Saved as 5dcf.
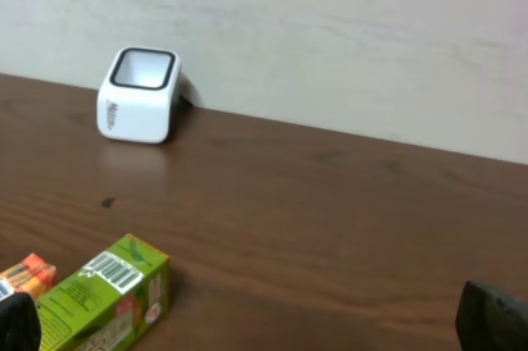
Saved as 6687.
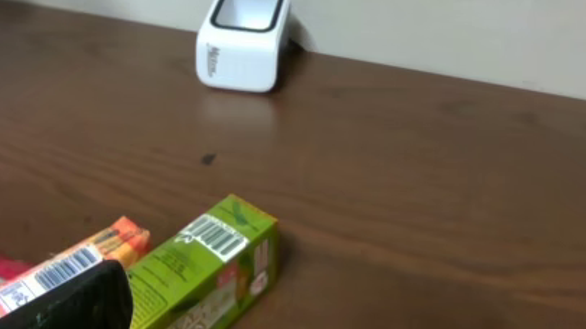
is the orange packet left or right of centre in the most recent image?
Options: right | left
left

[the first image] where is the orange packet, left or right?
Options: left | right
left

